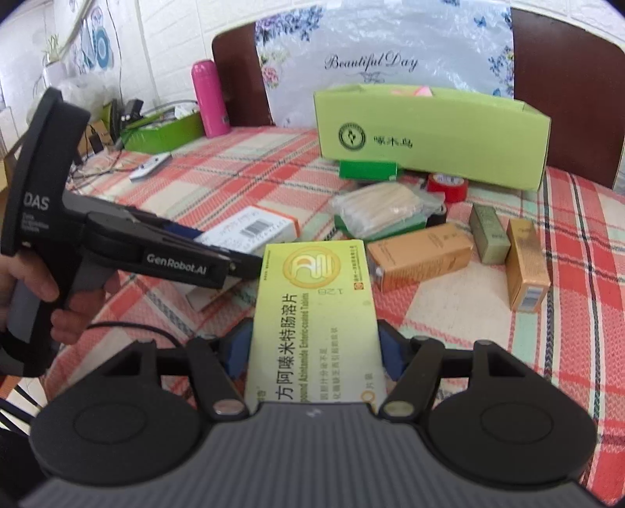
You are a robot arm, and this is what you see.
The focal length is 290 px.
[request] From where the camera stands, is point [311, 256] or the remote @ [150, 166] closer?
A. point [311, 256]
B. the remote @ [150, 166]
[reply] A
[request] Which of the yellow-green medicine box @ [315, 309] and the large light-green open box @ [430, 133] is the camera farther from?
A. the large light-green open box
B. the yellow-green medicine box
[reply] A
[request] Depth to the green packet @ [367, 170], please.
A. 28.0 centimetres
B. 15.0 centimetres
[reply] A
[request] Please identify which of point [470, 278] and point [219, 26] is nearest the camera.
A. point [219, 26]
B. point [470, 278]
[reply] B
